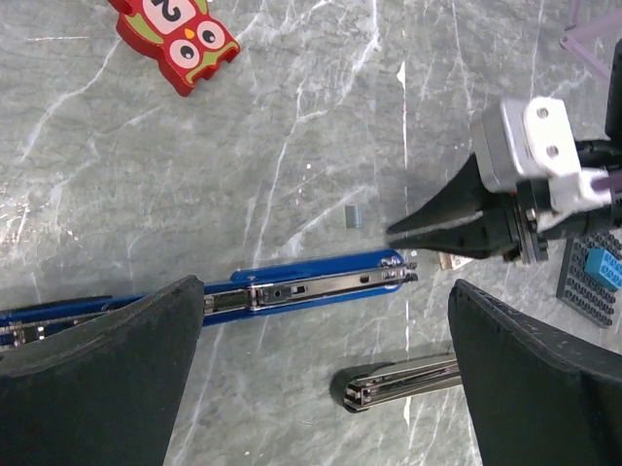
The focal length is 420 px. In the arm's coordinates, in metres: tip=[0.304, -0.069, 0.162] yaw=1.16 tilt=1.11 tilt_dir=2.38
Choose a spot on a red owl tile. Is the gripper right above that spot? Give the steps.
Red owl tile: pixel (169, 29)
Spot straight below the gripper: (200, 282)
Error right in the picture ≈ -0.034 m
Error up in the picture ≈ 0.152 m
Picture right, in the arm's axes = (cos(yaw), sin(yaw)) = (cos(1.16), sin(1.16)) = (0.399, 0.917)
Picture up, in the arm's axes = (-sin(yaw), cos(yaw)) = (-0.917, 0.399)
Move = error right × picture right + error up × picture up = -0.034 × (0.399, 0.917) + 0.152 × (-0.917, 0.399) = (-0.153, 0.029) m
Goal = tip + move = (0.304, -0.069) + (-0.153, 0.029) = (0.151, -0.040) m
Distance to move = √((-0.153)² + 0.029²) = 0.156 m
Lined up (within 0.02 m)? 0.156 ≥ 0.02, so no
